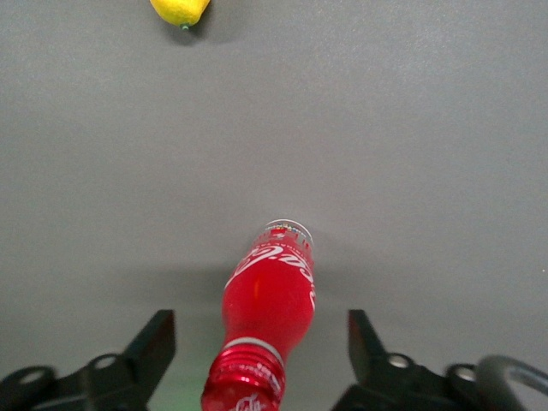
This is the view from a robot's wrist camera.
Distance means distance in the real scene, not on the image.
**Question:** Any idea how far pixel (350, 157) is from pixel (421, 175)? Tell me briefly.
**Answer:** I'd say 0.061 m.

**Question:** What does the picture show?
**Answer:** A red Coca-Cola bottle stands between two black gripper fingers on a plain grey surface, with a yellow lemon-like fruit at the top edge.

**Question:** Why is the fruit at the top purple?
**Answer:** The fruit at the top is yellow, not purple.

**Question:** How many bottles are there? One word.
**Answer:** One

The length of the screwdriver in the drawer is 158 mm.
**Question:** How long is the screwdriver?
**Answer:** The screwdriver is 158 mm long.

**Question:** Of the tilted coke bottle located at (267, 321) and pixel (31, 62), which one is farther from the camera? Tell me briefly.
**Answer:** Pixel (31, 62) is deeper.

